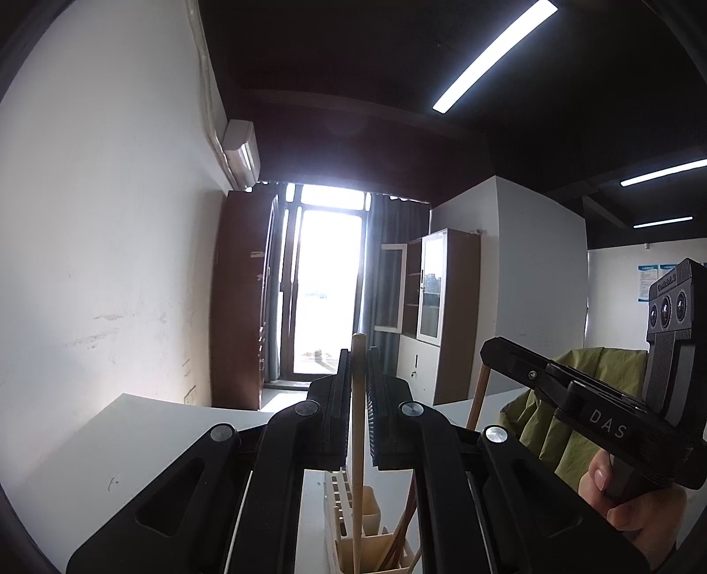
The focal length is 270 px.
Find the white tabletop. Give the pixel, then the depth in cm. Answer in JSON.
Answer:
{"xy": [146, 437], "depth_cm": 47.3}

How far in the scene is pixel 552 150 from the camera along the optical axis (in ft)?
6.77

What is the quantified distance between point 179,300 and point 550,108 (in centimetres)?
325.9

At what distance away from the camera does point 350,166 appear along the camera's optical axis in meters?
2.89

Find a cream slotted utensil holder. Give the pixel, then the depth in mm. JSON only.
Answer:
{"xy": [370, 502], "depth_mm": 314}

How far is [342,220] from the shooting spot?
3.41 m

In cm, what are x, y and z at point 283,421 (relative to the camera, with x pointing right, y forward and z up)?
(-2.2, 7.1, -3.8)

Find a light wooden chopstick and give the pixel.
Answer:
(357, 442)

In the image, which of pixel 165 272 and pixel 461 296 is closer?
pixel 165 272

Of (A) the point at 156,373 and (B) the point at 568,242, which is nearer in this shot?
(A) the point at 156,373

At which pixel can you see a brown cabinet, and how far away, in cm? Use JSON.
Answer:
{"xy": [241, 300], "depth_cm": 209.0}

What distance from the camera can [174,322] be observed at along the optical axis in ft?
4.25

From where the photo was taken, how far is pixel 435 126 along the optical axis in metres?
2.31

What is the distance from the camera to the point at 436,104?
1.42 metres

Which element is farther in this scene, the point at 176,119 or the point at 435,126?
the point at 435,126

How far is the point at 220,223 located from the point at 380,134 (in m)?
1.92

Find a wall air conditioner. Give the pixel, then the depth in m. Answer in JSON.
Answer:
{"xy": [241, 152], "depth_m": 1.772}

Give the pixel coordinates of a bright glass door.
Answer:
(325, 292)

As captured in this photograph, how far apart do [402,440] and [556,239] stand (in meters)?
3.17

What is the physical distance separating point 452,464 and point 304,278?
337.0 cm

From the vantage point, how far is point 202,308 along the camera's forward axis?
5.906 ft

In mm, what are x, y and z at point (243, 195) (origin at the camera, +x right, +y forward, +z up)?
(-981, 2063, 832)

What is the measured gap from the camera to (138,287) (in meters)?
0.88
